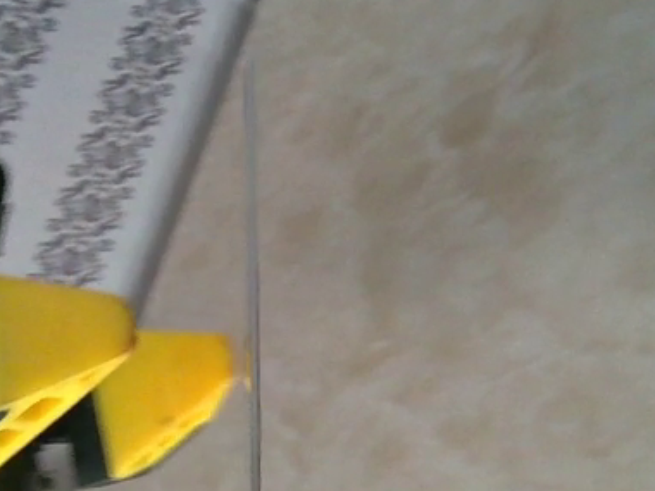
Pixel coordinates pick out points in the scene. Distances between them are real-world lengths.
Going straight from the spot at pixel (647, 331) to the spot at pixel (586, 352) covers twenty-five millimetres.
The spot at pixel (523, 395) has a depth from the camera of three hundred four millimetres.
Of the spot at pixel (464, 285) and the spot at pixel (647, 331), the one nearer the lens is the spot at pixel (647, 331).
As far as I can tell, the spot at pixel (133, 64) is seven hundred six millimetres from the camera.
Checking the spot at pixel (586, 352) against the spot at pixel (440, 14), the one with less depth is the spot at pixel (586, 352).
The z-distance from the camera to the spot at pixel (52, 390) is one hundred forty-seven millimetres.
